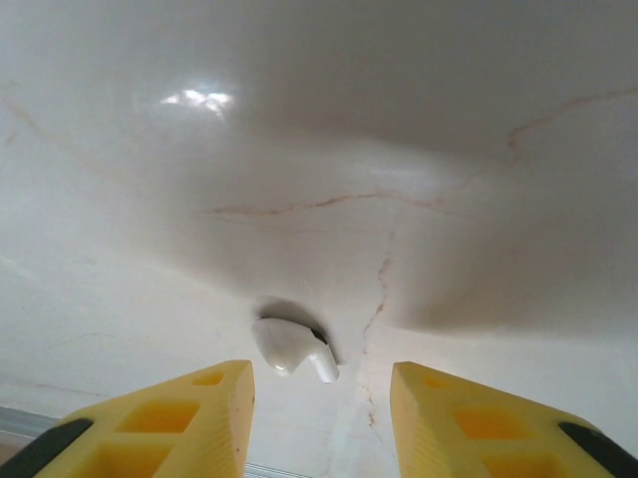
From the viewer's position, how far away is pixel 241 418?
82 mm

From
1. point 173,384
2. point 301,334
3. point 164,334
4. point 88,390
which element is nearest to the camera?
point 173,384

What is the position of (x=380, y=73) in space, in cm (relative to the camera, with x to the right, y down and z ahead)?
(0.8, -2.2, 5.2)

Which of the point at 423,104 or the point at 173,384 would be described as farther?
the point at 173,384

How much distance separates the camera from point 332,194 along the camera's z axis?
7.0 cm

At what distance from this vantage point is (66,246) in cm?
9.8

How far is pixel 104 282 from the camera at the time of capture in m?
0.108

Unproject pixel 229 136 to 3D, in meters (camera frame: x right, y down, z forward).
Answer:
(-0.014, -0.017, 0.064)

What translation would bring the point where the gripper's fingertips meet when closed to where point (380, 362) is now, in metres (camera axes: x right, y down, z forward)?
(0.017, 0.003, 0.020)

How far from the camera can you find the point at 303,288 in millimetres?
93

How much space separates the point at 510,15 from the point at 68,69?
63 mm

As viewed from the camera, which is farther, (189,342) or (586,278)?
(189,342)

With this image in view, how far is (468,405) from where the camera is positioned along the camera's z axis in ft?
0.229

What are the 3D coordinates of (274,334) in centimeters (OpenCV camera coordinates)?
(-1.1, 2.4, 9.9)

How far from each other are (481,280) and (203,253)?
0.198 feet

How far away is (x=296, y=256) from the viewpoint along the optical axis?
0.277 feet

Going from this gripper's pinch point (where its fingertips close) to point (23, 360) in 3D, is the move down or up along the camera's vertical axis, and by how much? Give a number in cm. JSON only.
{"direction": "down", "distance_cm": 2.1}

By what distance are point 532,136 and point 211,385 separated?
7.0 cm

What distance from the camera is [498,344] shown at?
0.096 metres

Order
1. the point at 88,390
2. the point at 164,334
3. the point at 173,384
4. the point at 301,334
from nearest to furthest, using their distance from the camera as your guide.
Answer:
the point at 173,384
the point at 301,334
the point at 164,334
the point at 88,390

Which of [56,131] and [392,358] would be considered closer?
[56,131]

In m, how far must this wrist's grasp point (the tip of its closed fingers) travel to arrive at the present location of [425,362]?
0.033

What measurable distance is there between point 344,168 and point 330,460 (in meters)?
0.194

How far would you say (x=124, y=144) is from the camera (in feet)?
0.228

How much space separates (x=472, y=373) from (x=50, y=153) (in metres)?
0.115

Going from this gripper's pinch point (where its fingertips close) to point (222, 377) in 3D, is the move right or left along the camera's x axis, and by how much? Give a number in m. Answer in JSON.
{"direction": "left", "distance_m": 0.021}
